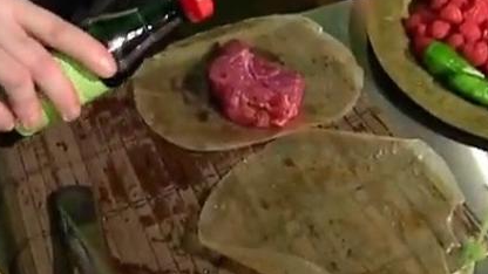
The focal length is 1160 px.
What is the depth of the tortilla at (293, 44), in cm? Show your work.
Opposite edges: (139, 113), (353, 53)
Physical span ≈ 19.5 cm
Span in pixels = √((353 − 139)² + (113 − 53)²) = 222 px
Distance from the camera = focal length × physical span / span in pixels = 1160 × 19.5 / 222 = 101.9 cm
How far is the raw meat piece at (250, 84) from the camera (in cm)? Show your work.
Opposite edges: (208, 84), (304, 84)
Physical span ≈ 8.0 cm
Span in pixels = 304 − 208 = 96 px
Distance from the camera = focal length × physical span / span in pixels = 1160 × 8.0 / 96 = 96.7 cm
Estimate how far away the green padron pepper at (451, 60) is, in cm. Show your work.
Opposite edges: (421, 54), (482, 75)
Physical span ≈ 5.5 cm
Span in pixels = √((482 − 421)² + (75 − 54)²) = 65 px
Distance from the camera = focal length × physical span / span in pixels = 1160 × 5.5 / 65 = 98.2 cm
